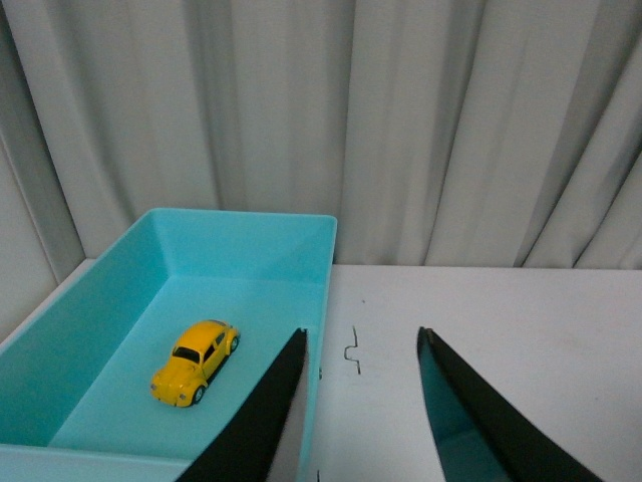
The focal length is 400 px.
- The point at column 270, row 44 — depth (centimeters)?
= 41.9
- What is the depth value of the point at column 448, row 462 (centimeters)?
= 8.2
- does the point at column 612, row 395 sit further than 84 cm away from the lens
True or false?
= False
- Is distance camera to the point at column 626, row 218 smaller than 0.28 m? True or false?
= False
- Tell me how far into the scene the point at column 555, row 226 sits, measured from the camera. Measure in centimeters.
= 54.8
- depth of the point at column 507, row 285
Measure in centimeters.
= 55.1
